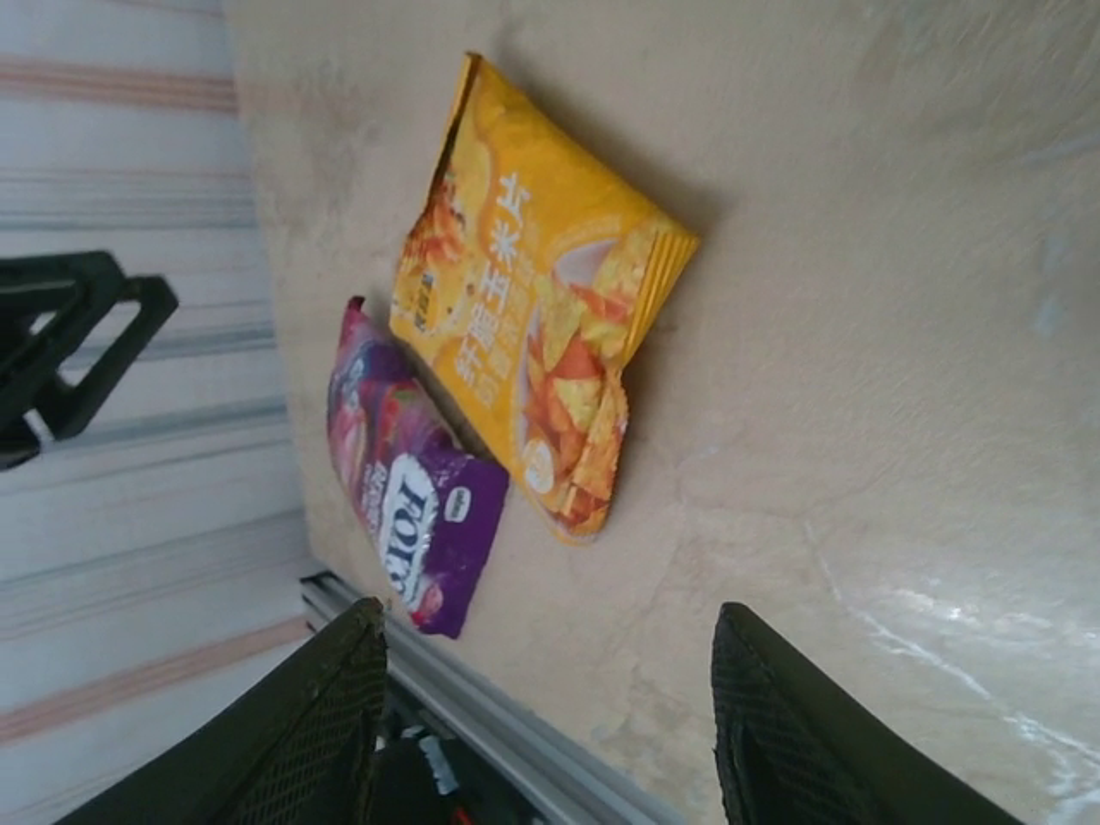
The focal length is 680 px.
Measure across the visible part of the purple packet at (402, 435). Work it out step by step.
Real size: about 16.8 cm
Endpoints: (344, 319), (477, 585)
Size in the image = sqrt((477 - 344)^2 + (585 - 319)^2) = 297 px
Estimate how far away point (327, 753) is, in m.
0.08
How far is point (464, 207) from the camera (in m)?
0.26
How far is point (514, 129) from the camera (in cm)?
22.9
